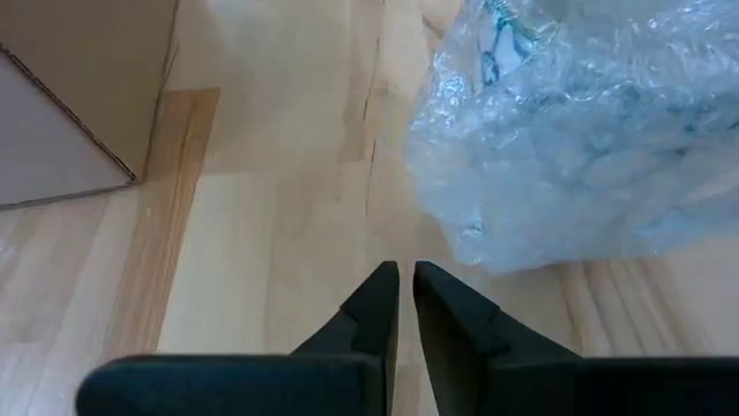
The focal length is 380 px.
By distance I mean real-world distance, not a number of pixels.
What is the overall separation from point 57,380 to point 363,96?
20.5 cm

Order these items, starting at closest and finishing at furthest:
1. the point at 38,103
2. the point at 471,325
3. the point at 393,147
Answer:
1. the point at 471,325
2. the point at 38,103
3. the point at 393,147

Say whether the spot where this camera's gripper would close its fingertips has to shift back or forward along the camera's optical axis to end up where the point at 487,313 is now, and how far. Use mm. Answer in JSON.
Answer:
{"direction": "back", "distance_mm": 38}

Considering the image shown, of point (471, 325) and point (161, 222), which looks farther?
point (161, 222)

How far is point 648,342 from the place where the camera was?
5.99 inches

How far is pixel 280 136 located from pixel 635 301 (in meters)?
0.20

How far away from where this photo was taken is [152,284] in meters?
0.17

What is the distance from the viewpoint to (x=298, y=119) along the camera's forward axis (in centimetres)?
22.4

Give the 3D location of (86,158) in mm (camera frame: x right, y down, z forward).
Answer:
(-137, -25, 177)

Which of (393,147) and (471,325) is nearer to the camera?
(471,325)

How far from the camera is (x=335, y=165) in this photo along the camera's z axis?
205 mm

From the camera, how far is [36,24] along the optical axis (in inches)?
5.77

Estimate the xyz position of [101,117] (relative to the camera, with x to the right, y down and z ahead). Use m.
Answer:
(-0.130, -0.045, 0.176)

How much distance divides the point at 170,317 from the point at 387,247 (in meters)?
0.10

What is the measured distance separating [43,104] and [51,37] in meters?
0.03

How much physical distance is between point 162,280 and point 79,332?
39 millimetres

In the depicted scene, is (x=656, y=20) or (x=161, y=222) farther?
(x=161, y=222)

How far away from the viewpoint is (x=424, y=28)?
268 mm

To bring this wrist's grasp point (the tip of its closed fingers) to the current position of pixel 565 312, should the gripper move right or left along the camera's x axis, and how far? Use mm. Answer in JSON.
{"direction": "right", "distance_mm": 73}

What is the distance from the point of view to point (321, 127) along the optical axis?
0.22 meters

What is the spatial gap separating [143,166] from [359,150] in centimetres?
12.1

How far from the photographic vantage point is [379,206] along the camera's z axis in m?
0.19

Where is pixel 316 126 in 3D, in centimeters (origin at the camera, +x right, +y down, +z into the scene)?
(-3.3, -5.0, 22.1)

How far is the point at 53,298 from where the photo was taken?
0.17 meters

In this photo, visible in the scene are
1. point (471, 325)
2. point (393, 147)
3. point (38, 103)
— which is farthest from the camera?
point (393, 147)

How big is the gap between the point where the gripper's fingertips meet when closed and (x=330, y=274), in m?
0.07

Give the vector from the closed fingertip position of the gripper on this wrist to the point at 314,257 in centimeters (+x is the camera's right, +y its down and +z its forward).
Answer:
(-3.8, 0.2, 6.8)
